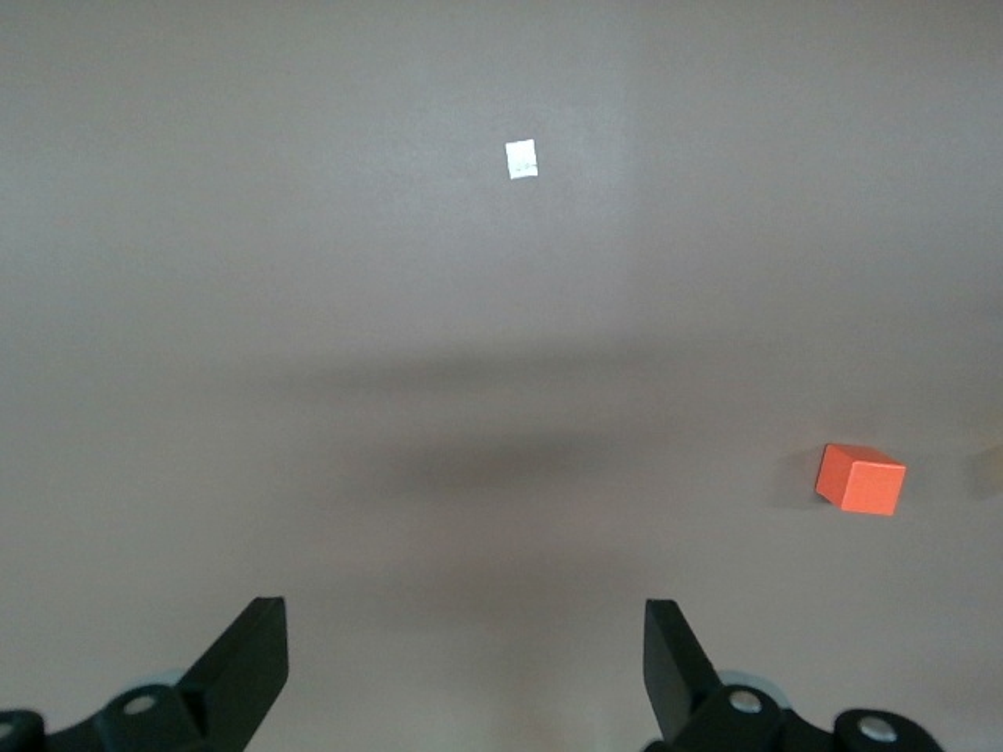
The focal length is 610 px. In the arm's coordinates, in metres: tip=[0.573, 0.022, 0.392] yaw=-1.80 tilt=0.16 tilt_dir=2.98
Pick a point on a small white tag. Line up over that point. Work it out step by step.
Small white tag: pixel (522, 160)
Spot straight below the gripper: (490, 341)
Error right in the picture ≈ 0.030 m
Error up in the picture ≈ 0.157 m
Picture right, in the arm's axes = (cos(yaw), sin(yaw)) = (cos(-1.80), sin(-1.80)) = (-0.227, -0.974)
Picture up, in the arm's axes = (-sin(yaw), cos(yaw)) = (0.974, -0.227)
Move = error right × picture right + error up × picture up = 0.030 × (-0.227, -0.974) + 0.157 × (0.974, -0.227) = (0.146, -0.065) m
Target = tip + move = (0.573, 0.022) + (0.146, -0.065) = (0.719, -0.043) m
Distance to move = √(0.146² + (-0.065)²) = 0.160 m
Lined up before moving (within 0.02 m)? 0.160 ≥ 0.02, so no
